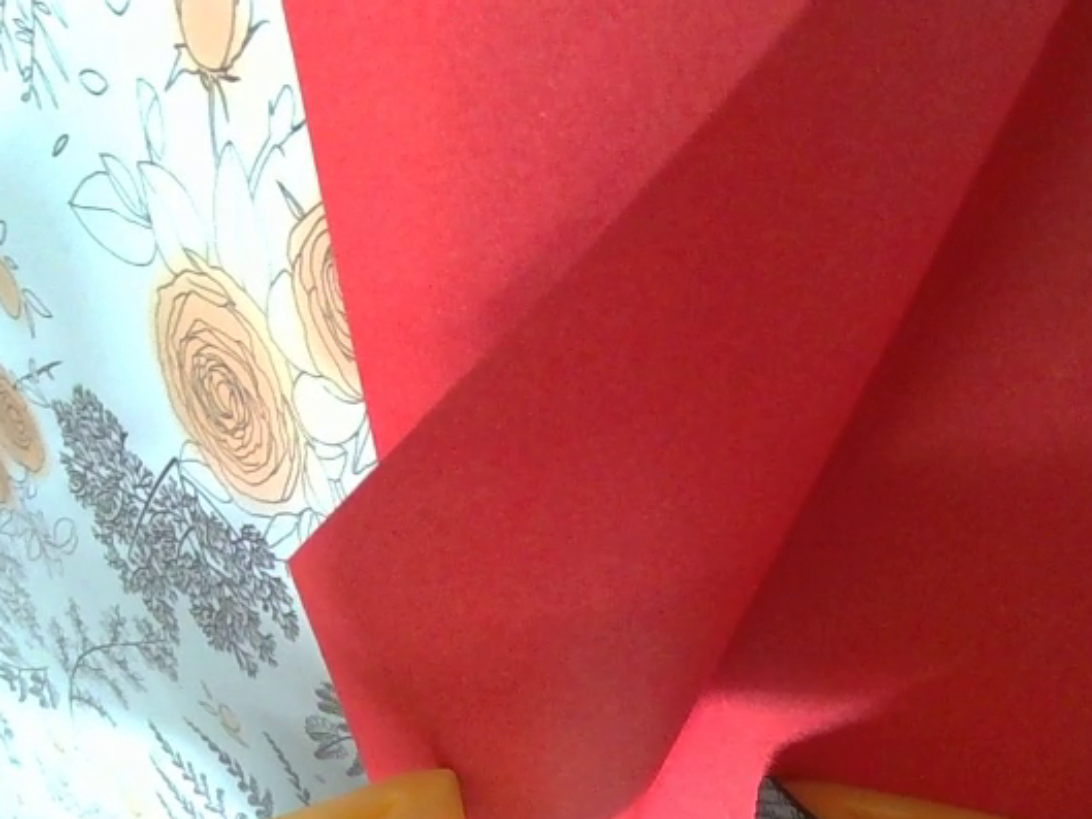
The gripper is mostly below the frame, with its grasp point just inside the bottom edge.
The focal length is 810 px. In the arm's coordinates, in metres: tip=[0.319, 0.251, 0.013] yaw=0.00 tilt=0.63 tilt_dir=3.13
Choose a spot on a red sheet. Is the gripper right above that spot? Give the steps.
Red sheet: pixel (1008, 617)
Where the gripper would land: (634, 798)
Error right in the picture: about 0.034 m
Error up in the picture: about 0.034 m
Picture right, in the arm's axes = (cos(yaw), sin(yaw)) = (cos(0.00), sin(0.00)) = (1.000, 0.000)
Picture up, in the arm's axes = (-sin(yaw), cos(yaw)) = (0.000, 1.000)
Move = error right * picture right + error up * picture up = 0.034 * (1.000, 0.000) + 0.034 * (0.000, 1.000) = (0.034, 0.034) m
New position = tip + move = (0.319, 0.251) + (0.034, 0.034) = (0.353, 0.285) m
Distance to move = sqrt(0.034^2 + 0.034^2) = 0.048 m
Lined up (within 0.02 m)? 0.048 >= 0.02, so no
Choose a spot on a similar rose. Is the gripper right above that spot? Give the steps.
Similar rose: pixel (223, 366)
Where the gripper would land: (634, 798)
Error right in the picture: about -0.082 m
Error up in the picture: about 0.038 m
Picture right, in the arm's axes = (cos(yaw), sin(yaw)) = (cos(0.00), sin(0.00)) = (1.000, 0.000)
Picture up, in the arm's axes = (-sin(yaw), cos(yaw)) = (0.000, 1.000)
Move = error right * picture right + error up * picture up = -0.082 * (1.000, 0.000) + 0.038 * (0.000, 1.000) = (-0.082, 0.038) m
New position = tip + move = (0.319, 0.251) + (-0.082, 0.038) = (0.237, 0.289) m
Distance to move = sqrt((-0.082)^2 + 0.038^2) = 0.090 m
Lined up (within 0.02 m)? 0.090 >= 0.02, so no
